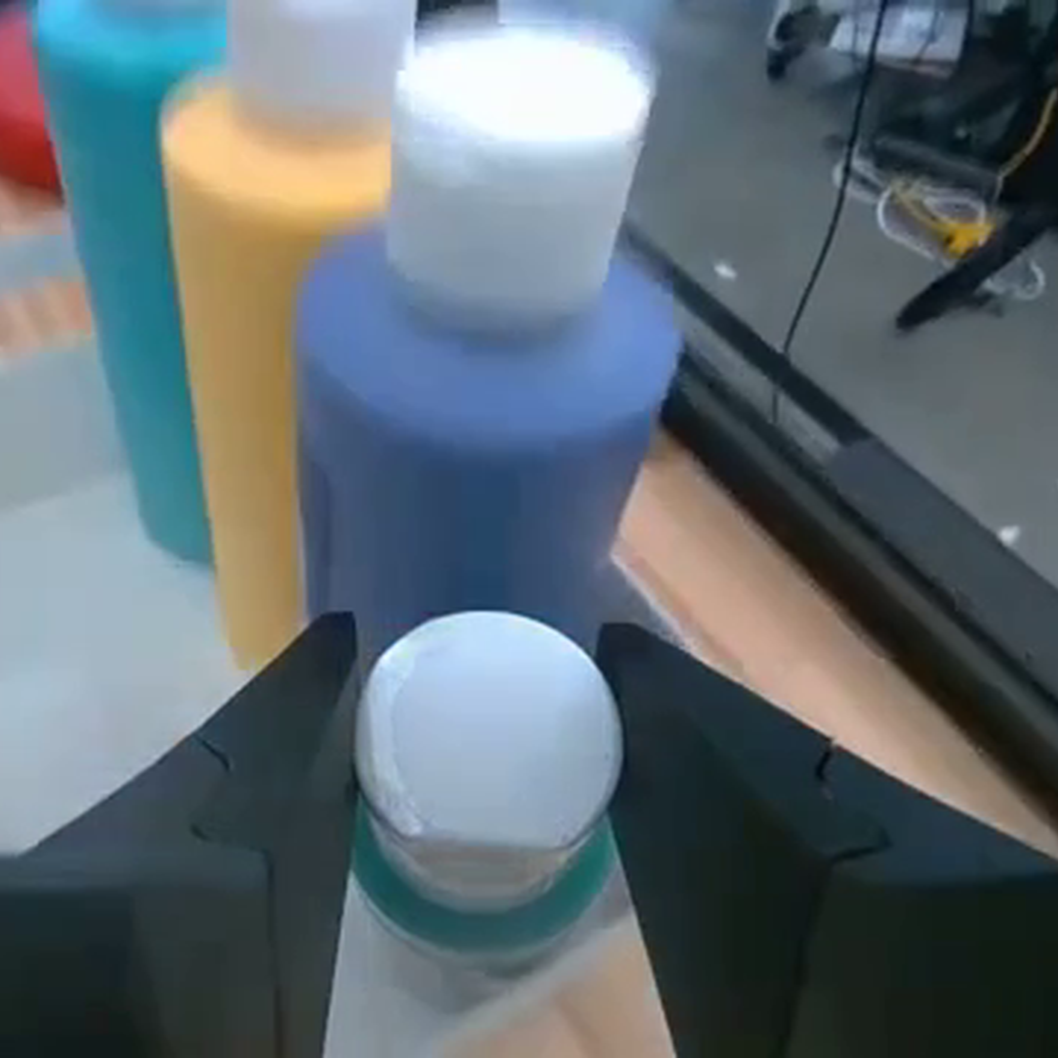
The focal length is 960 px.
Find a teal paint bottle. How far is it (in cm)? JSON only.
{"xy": [124, 74], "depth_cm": 16.0}
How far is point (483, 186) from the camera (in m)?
0.10
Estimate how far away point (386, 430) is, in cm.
10.9
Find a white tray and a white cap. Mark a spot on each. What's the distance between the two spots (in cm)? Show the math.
White tray: pixel (19, 659), depth ≈ 24.0 cm
White cap: pixel (521, 92), depth ≈ 9.8 cm
Offset in the image plane ≈ 13.4 cm
Depth offset = 24.0 − 9.8 = 14.2 cm
Total distance = √(offset in the image plane² + depth offset²) = √(13.4² + 14.2²) = 19.5 cm
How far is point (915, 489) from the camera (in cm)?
143.3
